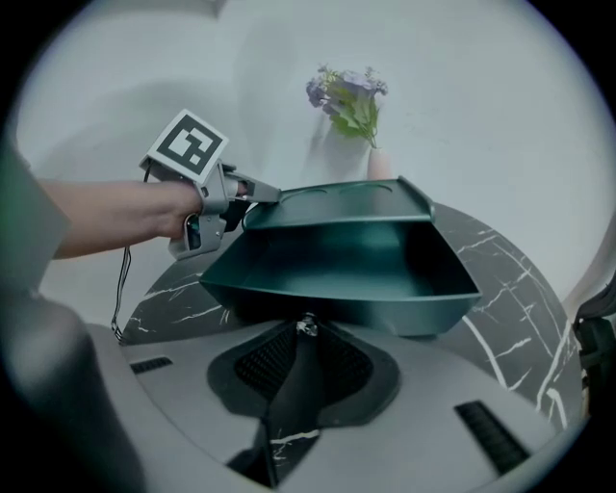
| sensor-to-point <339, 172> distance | 0.413 meters. |
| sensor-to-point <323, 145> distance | 0.380 meters. |
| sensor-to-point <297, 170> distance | 0.466 meters. |
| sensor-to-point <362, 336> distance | 0.073 meters. |
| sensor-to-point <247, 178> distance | 0.179 meters. |
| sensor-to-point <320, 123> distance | 0.342 meters. |
